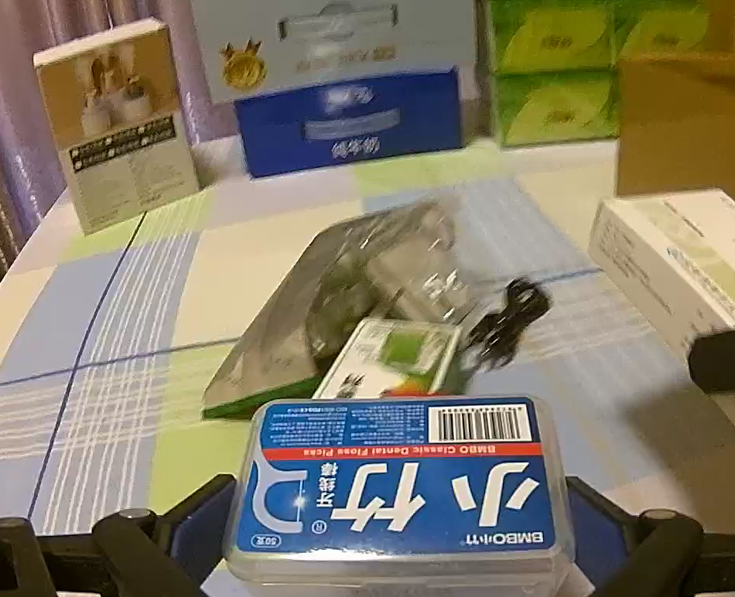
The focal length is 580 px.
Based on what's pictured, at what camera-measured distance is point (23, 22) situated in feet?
3.973

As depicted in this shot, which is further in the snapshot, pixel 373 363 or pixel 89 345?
pixel 89 345

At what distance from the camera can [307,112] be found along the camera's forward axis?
0.558 meters

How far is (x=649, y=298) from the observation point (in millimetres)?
182

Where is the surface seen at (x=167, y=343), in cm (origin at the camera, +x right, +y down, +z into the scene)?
(-13.3, 2.8, 36.7)

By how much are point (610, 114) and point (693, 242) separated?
45.3 cm

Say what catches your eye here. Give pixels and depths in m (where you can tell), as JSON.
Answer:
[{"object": "green packet", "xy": [397, 353], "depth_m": 0.282}, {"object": "black cable", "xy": [510, 315]}, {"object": "floss box", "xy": [405, 492], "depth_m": 0.128}, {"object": "checked worktop", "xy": [110, 330], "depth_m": 0.389}, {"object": "foil bag", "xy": [357, 283], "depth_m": 0.318}]

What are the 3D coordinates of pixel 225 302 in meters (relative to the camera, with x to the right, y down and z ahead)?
(-0.100, 0.002, 0.399)

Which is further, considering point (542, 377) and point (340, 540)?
point (542, 377)

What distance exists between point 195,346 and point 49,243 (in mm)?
295

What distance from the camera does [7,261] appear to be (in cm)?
145.9

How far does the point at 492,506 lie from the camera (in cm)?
12.2

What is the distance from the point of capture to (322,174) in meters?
0.577

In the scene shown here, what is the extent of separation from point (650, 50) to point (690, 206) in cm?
44.3

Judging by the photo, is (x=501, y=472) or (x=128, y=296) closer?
(x=501, y=472)

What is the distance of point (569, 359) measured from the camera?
1.007 feet

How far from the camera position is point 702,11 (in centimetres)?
50.5

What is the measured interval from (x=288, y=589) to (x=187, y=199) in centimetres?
50.5
